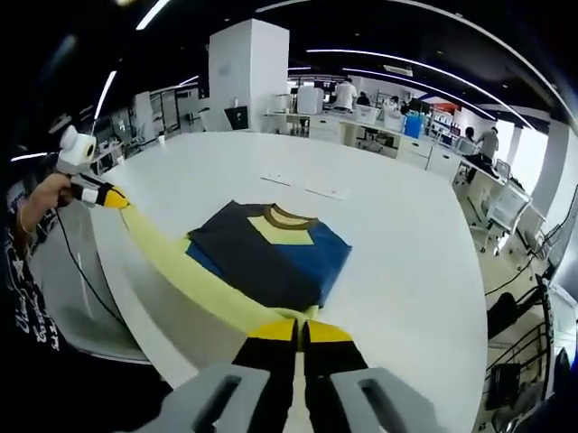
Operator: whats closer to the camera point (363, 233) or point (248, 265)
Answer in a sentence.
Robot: Point (248, 265) is nearer the lens.
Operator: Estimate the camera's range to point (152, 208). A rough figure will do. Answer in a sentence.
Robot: Point (152, 208) sits about 49 cm away.
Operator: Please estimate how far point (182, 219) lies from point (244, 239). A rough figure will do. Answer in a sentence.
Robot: They're about 21 cm apart.
